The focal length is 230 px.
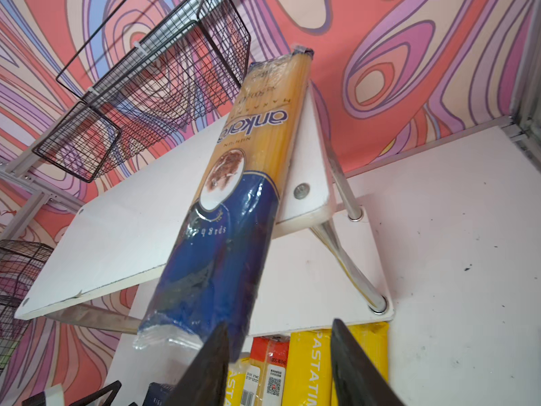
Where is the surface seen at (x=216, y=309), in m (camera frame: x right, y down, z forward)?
(-0.028, 0.051, 0.119)

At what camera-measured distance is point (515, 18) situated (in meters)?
0.36

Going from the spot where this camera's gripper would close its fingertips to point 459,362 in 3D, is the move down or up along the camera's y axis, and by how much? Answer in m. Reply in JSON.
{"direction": "down", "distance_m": 0.163}

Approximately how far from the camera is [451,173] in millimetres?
454

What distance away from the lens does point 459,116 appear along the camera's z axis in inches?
19.03

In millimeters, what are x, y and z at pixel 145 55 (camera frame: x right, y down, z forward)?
(-216, -239, 398)

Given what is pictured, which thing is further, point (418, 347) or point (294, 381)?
point (294, 381)

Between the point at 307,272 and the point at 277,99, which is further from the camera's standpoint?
the point at 307,272

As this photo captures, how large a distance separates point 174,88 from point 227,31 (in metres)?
0.17

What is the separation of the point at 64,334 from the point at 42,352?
0.178 ft

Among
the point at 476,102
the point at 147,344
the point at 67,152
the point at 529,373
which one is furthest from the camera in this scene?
the point at 67,152

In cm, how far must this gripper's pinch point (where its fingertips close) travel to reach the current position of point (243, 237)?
5.3

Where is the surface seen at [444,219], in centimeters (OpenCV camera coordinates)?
(32.8, 2.8, 41.9)

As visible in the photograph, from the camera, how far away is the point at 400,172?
1.694 ft

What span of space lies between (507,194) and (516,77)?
218mm

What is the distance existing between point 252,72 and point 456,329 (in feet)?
1.46

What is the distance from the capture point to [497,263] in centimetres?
34.9

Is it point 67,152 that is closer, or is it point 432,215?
point 432,215

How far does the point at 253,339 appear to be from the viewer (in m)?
0.47

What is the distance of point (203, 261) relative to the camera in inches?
5.43

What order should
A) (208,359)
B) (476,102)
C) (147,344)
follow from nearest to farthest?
(208,359) → (147,344) → (476,102)

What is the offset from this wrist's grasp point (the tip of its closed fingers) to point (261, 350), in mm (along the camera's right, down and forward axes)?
(-17, 224, 358)

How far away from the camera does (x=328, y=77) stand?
0.45 metres

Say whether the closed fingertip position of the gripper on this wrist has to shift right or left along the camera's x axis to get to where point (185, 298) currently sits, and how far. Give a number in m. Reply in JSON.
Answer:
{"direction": "left", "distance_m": 0.049}

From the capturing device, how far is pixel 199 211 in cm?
16.2

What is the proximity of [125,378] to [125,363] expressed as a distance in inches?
1.69

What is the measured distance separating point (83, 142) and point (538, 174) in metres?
0.98
